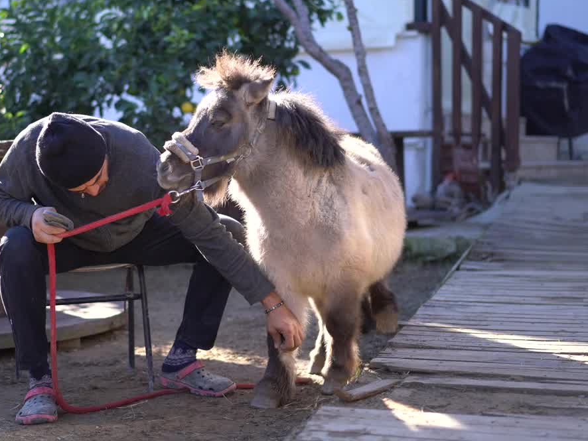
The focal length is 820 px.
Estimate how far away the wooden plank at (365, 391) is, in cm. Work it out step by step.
Edges: (338, 398), (402, 380)
Actual size ≈ 23.4 cm
Size in pixels = √((402 - 338)² + (398 - 380)²) = 66 px
Distance from the camera = focal length × actual size / size in pixels = 820 × 23.4 / 66 = 290.7 cm
